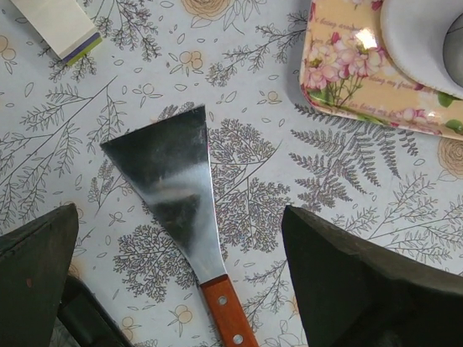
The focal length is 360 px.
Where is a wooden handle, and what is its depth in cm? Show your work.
Location: (236, 333)
Edges: (219, 332), (246, 320)
Span in pixels = sqrt((246 - 219)^2 + (332 - 320)^2) = 30 px
True span: about 2.2 cm
Depth = focal length * true span / span in pixels = 360 * 2.2 / 30 = 26.4 cm
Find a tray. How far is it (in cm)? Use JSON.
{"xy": [355, 86], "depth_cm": 27.7}
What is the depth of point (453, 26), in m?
0.268
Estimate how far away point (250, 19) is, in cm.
27.4
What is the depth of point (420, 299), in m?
0.063
